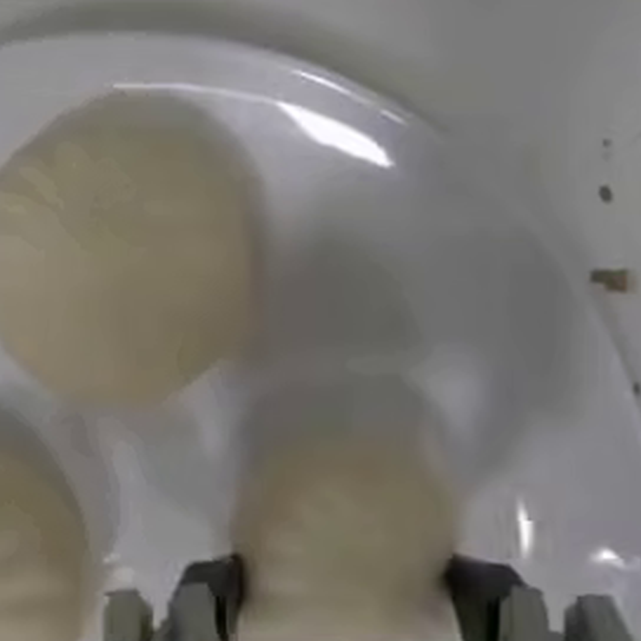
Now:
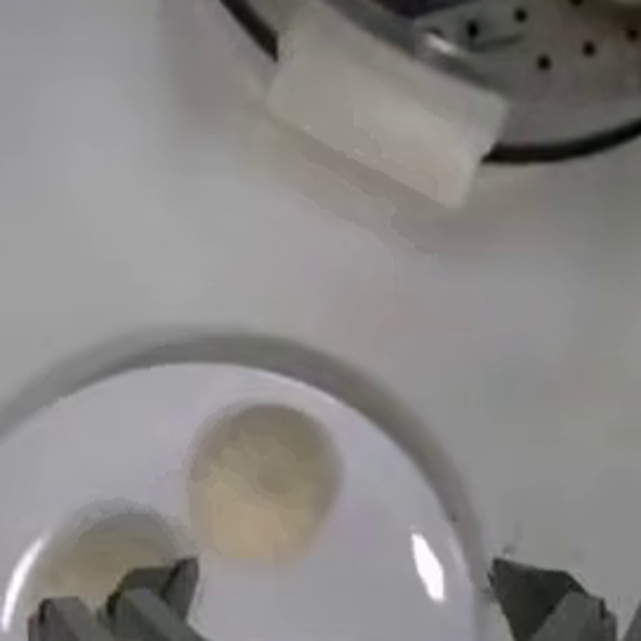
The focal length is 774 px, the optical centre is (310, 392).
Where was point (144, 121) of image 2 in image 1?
out of view
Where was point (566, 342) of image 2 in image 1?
out of view
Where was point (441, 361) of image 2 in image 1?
[300, 3]
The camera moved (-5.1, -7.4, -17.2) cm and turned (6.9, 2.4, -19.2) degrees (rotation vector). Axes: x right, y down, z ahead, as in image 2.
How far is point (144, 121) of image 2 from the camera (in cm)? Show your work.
Match in image 1: out of view, so can't triangulate
Depth ≈ 41.7 cm
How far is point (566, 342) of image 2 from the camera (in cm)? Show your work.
Match in image 1: out of view, so can't triangulate
Depth ≈ 44.7 cm
